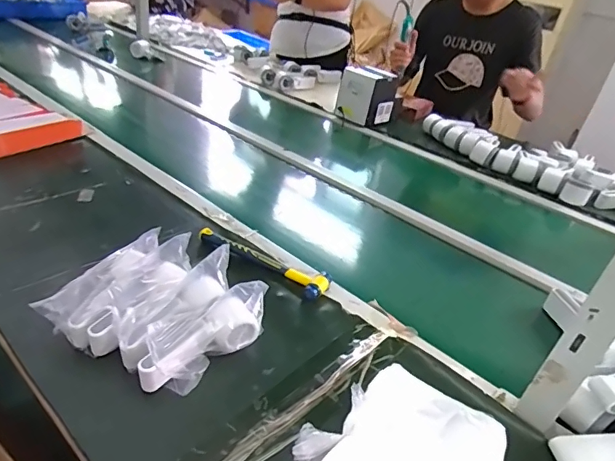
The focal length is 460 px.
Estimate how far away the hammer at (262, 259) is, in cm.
76.8
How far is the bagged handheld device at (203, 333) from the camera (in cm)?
58.8
